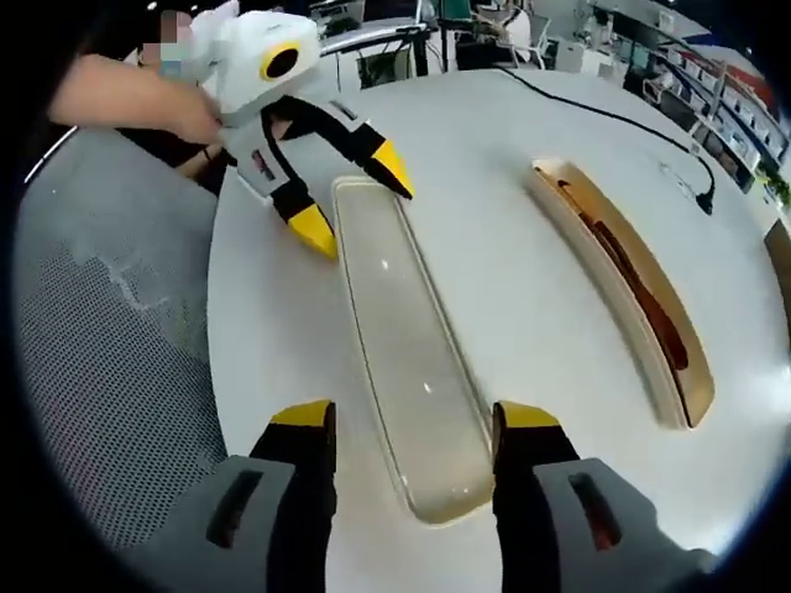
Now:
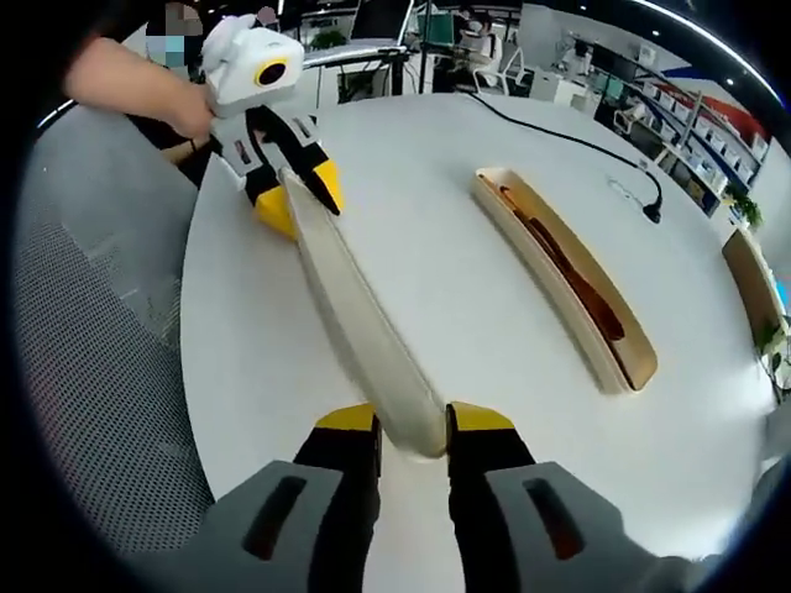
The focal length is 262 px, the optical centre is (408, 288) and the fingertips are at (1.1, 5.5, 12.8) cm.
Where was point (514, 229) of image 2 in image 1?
[577, 231]
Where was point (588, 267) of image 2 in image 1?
[657, 281]
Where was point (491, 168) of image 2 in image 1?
[547, 160]
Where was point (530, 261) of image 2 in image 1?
[595, 270]
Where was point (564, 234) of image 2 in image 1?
[632, 241]
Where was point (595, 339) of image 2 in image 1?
[658, 362]
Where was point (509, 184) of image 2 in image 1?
[569, 179]
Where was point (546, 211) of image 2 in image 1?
[614, 214]
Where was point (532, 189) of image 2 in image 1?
[596, 187]
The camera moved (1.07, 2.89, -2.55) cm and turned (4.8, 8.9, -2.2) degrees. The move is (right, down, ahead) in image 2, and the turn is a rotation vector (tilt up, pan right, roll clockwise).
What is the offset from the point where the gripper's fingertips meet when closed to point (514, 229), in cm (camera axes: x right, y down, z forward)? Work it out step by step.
In image 1: (577, 231)
Lens distortion: significant, but it mostly cancels in the depth
Corrected for the turn = (577, 231) rotated by (-4.8, -8.9, 2.2) degrees = (524, 262)
Shift in y = 262 - 229 = 33 px
Pixels from centre = 262 - 288 = -26 px
Depth = (focal length * move down - pixels from centre * move ahead) / shift = (262 * 2.89 - (-26) * (-2.55)) / 33 = (757.18 - 66.3) / 33 = 690.88 / 33 = 20.9 cm
Right of the camera: about 9.1 cm
Down from the camera: about -5.1 cm
Offset = (right, down, depth) - fingertips = (9.1, -5.1, 20.9) - (1.1, 5.5, 12.8) = (8.0, -10.6, 8.1) cm
Between the fingers? no
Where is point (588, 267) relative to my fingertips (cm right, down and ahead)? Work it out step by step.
In image 1: (657, 281)
Lens distortion: too large to triangulate
Depth: about 17.9 cm
Right of the camera: about 14.9 cm
Down from the camera: about -1.8 cm
Offset = (right, down, depth) - fingertips = (14.9, -1.8, 17.9) - (1.1, 5.5, 12.8) = (13.8, -7.3, 5.1) cm
Between the fingers? no
